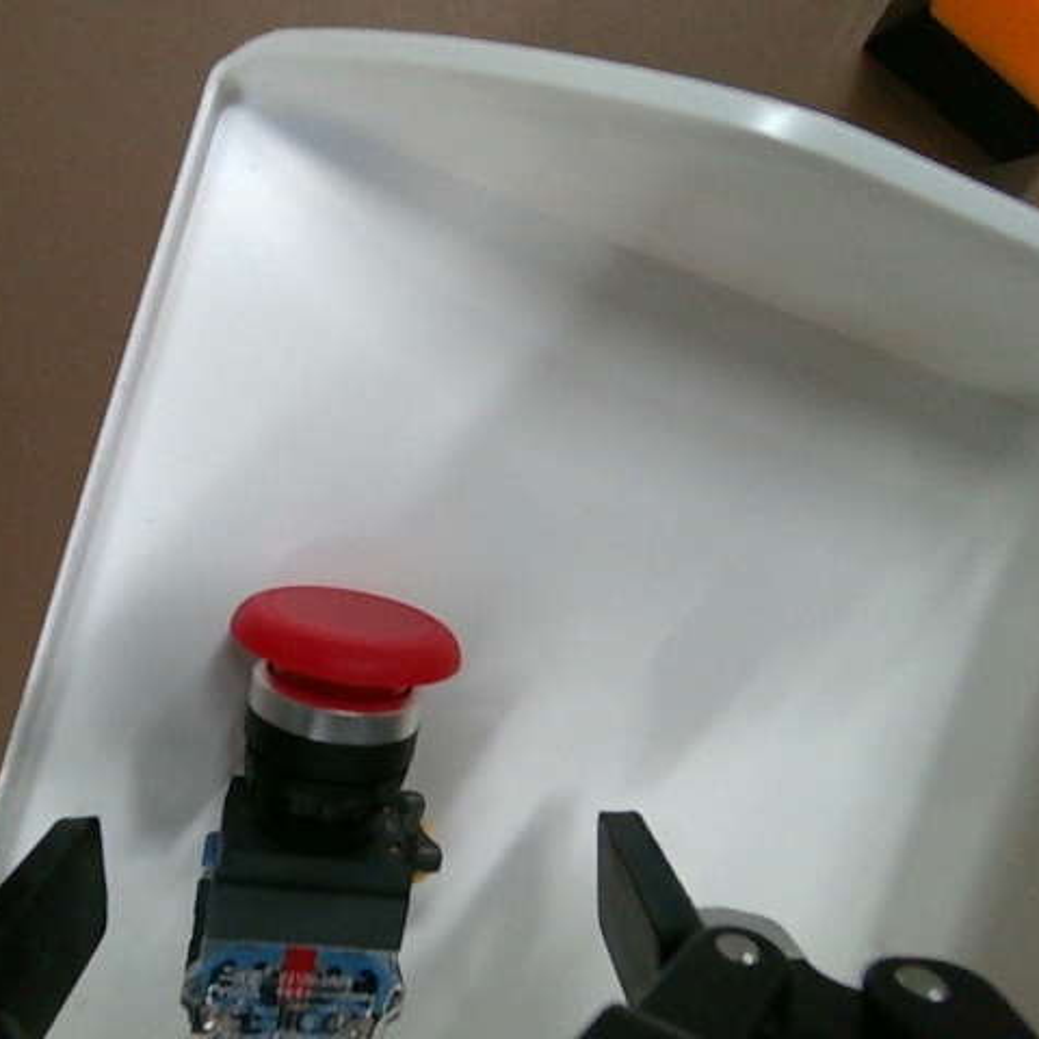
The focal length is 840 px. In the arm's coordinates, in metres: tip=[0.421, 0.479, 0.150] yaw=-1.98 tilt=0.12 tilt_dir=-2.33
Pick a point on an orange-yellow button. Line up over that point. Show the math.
Orange-yellow button: pixel (1033, 42)
Going straight down, the gripper lands at: (349, 827)
Offset right in the image ≈ 0.231 m
Offset up in the image ≈ 0.193 m
Image right, in the arm's axes = (cos(yaw), sin(yaw)) = (cos(-1.98), sin(-1.98)) = (-0.398, -0.917)
Image up, in the arm's axes = (-sin(yaw), cos(yaw)) = (0.917, -0.398)
Move = offset right × image right + offset up × image up = 0.231 × (-0.398, -0.917) + 0.193 × (0.917, -0.398) = (0.085, -0.289) m
Goal = tip + move = (0.421, 0.479) + (0.085, -0.289) = (0.506, 0.190) m
Distance to move = √(0.085² + (-0.289)²) = 0.301 m
Lined up before moving (within 0.02 m)? 0.301 ≥ 0.02, so no
